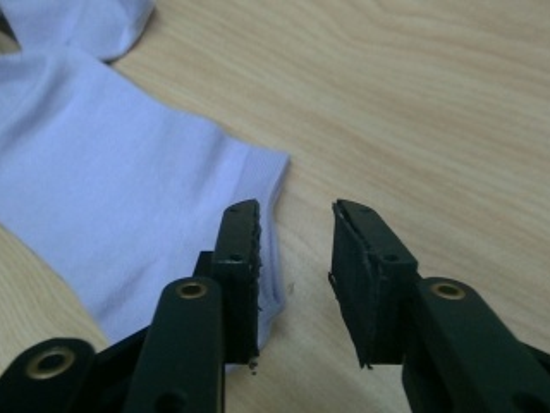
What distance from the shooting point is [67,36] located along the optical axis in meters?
0.187

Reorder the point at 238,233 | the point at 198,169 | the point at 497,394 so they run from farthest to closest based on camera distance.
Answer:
the point at 198,169
the point at 238,233
the point at 497,394

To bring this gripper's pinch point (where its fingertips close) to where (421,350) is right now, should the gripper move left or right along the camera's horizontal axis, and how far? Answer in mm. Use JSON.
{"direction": "right", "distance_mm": 21}

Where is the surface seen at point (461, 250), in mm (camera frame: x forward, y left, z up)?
(133, -65, -15)

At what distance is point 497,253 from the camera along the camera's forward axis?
0.432ft

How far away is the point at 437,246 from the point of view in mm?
134

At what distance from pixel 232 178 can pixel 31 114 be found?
0.336 feet

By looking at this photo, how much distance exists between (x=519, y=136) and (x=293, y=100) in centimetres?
9.3

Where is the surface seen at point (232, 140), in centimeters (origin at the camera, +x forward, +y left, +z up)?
(15.6, 1.8, 2.8)

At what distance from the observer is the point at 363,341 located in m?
0.077

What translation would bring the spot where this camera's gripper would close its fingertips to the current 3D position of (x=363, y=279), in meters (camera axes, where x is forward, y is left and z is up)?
(-0.035, -0.013, -0.009)

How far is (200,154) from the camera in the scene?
14.1cm

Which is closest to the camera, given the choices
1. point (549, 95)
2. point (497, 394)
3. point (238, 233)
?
point (497, 394)

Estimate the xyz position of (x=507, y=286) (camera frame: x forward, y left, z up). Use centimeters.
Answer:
(12.7, -7.8, -2.7)

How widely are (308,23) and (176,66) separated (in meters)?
0.069

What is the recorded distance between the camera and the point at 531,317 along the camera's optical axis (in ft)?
0.401

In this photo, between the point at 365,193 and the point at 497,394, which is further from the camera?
the point at 365,193

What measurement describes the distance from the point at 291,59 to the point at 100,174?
3.95 inches

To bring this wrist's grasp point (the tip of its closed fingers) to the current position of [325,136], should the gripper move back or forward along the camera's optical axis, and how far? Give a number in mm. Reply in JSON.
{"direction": "forward", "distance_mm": 44}

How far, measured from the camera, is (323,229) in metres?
0.139

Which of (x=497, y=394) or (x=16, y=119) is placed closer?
(x=497, y=394)

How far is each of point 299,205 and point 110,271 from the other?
2.80 inches

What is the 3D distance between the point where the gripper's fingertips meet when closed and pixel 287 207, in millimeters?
32

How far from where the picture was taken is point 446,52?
0.172 m

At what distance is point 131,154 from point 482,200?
13.9 cm

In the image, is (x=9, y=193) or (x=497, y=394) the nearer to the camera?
(x=497, y=394)

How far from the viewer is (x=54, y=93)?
0.555 ft
